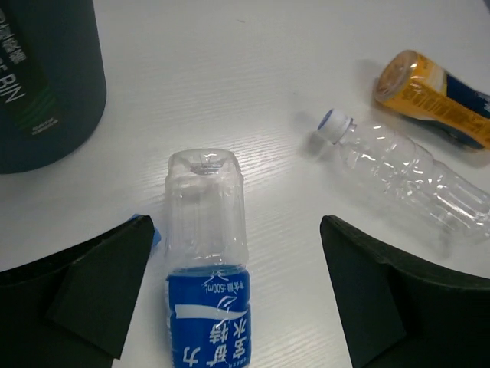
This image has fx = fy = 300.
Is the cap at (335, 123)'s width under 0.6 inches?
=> No
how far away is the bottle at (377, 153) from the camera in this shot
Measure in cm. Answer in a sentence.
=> The depth of the bottle at (377, 153) is 32.8 centimetres.
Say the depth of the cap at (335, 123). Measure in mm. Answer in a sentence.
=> In this image, the depth of the cap at (335, 123) is roughly 297 millimetres.
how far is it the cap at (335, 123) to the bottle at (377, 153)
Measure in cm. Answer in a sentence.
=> The cap at (335, 123) and the bottle at (377, 153) sit about 6.8 centimetres from each other.
